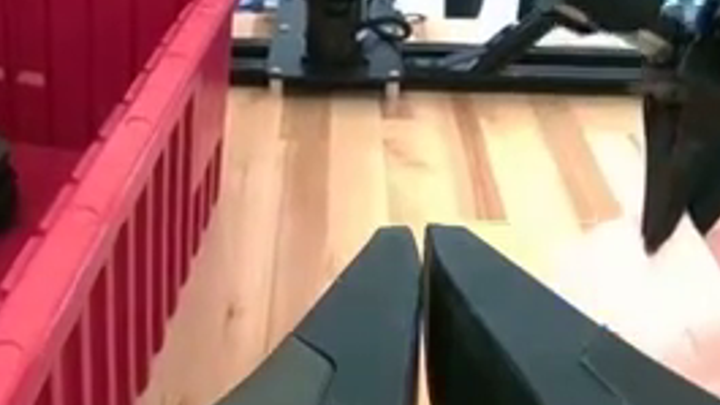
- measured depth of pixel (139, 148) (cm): 33
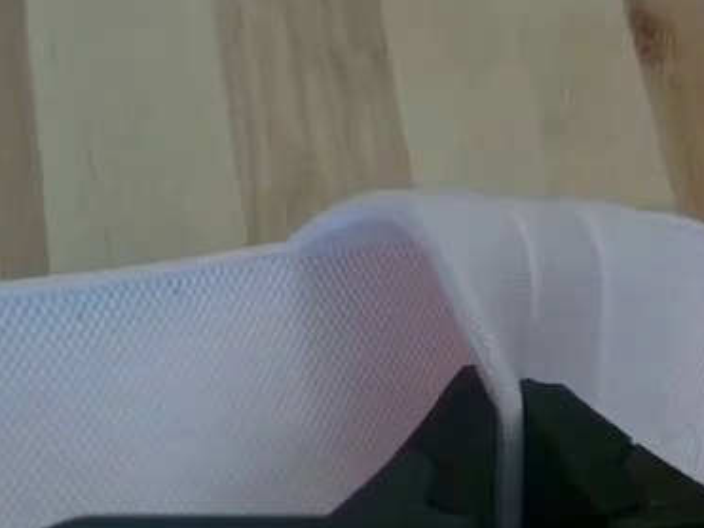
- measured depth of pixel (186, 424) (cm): 14
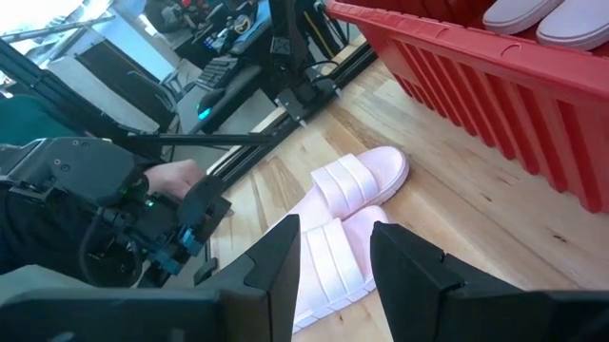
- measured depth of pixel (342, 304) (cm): 36
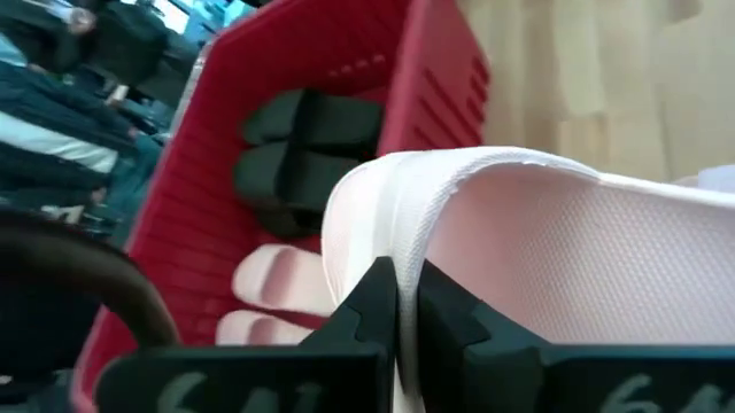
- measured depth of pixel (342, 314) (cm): 7
